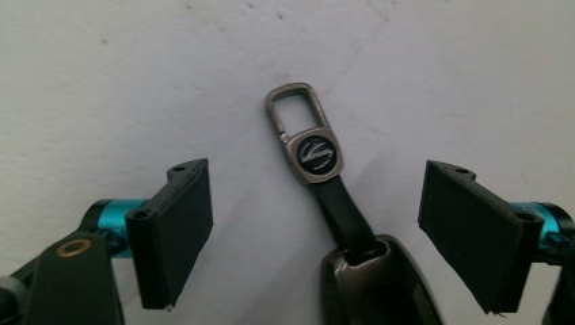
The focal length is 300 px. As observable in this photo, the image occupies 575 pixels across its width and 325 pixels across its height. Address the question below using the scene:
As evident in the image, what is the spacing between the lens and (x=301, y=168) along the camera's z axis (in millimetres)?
113

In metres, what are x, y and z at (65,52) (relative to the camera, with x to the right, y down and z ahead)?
(-0.090, -0.045, 0.118)

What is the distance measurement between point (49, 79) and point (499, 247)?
0.158m

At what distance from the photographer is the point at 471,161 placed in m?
0.134

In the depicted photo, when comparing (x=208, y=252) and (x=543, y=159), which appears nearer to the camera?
(x=208, y=252)

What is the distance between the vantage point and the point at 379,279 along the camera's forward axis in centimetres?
10.2

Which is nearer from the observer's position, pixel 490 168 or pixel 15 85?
pixel 15 85

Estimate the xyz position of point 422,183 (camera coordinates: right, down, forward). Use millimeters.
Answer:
(59, 9, 128)

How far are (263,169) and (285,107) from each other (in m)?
0.029

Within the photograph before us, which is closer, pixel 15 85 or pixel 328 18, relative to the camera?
pixel 15 85

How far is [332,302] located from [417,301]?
0.093 feet

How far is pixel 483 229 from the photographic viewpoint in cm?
7.1

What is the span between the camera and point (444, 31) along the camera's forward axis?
0.149 metres

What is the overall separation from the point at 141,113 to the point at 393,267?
112 millimetres

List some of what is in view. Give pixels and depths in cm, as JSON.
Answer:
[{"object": "dark leather-strapped car key fob", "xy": [369, 270], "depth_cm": 10.3}]

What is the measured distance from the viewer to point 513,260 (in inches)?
2.49

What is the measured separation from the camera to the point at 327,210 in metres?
0.113

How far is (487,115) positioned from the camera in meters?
0.142
